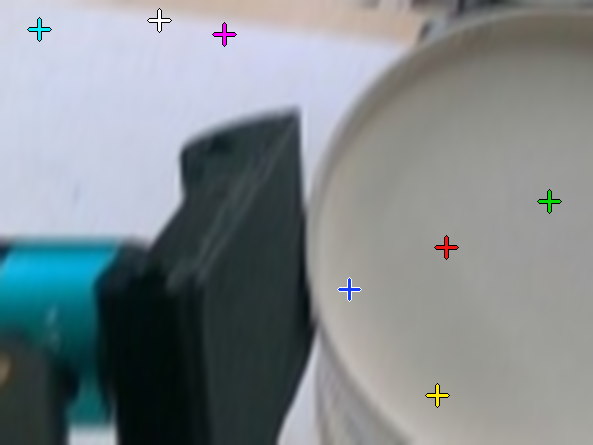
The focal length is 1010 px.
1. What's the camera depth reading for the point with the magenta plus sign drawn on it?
0.606 meters.
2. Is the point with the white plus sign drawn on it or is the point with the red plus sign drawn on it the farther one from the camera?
The point with the white plus sign drawn on it.
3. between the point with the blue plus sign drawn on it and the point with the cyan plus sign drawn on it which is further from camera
The point with the cyan plus sign drawn on it.
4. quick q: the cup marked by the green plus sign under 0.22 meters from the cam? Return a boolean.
True
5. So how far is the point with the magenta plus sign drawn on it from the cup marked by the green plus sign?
0.525 meters.
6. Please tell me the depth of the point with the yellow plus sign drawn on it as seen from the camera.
0.093 meters.
